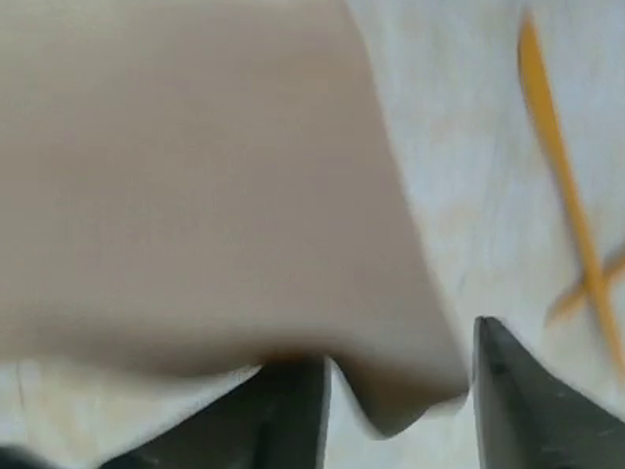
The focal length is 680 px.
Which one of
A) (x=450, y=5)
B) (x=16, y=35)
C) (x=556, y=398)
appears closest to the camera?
(x=556, y=398)

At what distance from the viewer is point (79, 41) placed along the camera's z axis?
21.4cm

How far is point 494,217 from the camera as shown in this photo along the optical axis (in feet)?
0.977

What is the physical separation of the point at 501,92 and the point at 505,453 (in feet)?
0.743

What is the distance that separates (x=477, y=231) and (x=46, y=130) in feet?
0.569

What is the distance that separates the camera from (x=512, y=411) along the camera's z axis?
0.300 feet

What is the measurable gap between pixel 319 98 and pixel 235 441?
0.621ft

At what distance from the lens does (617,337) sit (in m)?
0.343

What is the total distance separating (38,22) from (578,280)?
0.837 ft

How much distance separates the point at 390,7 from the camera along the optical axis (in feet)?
0.869

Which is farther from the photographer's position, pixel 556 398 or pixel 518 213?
pixel 518 213

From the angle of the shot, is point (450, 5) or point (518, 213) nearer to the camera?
point (450, 5)

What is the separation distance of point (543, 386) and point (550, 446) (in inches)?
0.95

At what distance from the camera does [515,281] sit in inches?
12.06

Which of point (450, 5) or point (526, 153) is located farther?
point (526, 153)

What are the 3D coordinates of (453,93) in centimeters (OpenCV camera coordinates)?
(6.0, -5.9, 28.2)

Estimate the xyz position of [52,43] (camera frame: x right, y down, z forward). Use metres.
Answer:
(-0.075, -0.056, 0.211)

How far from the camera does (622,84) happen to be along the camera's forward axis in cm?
32.9

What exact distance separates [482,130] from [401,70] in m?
0.048

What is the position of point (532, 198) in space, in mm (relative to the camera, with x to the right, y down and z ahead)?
(103, -17, 307)

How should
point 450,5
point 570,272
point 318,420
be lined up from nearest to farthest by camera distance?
point 318,420, point 450,5, point 570,272

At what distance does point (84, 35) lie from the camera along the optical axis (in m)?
0.215

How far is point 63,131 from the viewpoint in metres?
0.214
